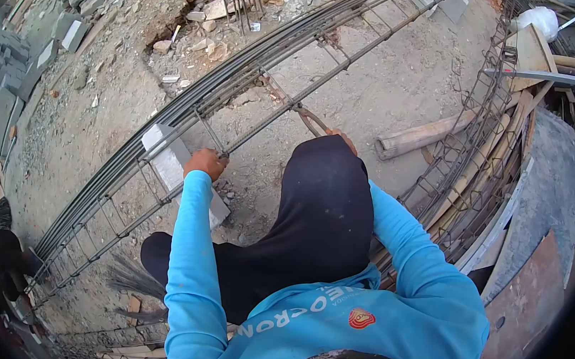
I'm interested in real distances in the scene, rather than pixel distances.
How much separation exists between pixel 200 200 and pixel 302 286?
29.1 centimetres

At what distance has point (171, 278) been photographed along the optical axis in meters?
0.311

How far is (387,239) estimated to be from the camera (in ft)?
1.400

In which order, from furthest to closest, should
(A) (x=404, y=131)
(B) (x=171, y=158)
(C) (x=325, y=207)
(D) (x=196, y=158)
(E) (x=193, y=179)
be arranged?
(A) (x=404, y=131)
(B) (x=171, y=158)
(D) (x=196, y=158)
(E) (x=193, y=179)
(C) (x=325, y=207)

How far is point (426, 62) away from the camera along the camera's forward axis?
78.3 cm

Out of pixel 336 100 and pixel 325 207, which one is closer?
pixel 325 207

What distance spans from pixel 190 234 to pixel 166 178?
0.275 metres

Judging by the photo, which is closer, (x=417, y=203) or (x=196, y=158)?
(x=196, y=158)

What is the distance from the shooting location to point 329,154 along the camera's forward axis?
0.930 feet

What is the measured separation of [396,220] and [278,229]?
0.250 m

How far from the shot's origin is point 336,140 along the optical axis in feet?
0.977

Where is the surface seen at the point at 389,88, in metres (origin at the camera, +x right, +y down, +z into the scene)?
(0.429, -0.353, 0.772)

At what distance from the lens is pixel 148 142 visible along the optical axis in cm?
53.9

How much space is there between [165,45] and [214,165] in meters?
0.755

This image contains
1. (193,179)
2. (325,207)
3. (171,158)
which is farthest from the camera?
(171,158)

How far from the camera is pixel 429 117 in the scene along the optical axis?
78.3cm

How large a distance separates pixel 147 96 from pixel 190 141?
0.286 metres

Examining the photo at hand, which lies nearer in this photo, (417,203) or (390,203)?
(390,203)

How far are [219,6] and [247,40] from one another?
0.930 ft

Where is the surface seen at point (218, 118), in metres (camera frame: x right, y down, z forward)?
(-0.256, -0.222, 0.759)

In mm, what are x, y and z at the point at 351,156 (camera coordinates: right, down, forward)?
(93, -31, 310)

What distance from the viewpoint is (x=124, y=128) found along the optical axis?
2.350 ft

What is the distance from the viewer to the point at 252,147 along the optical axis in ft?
2.505
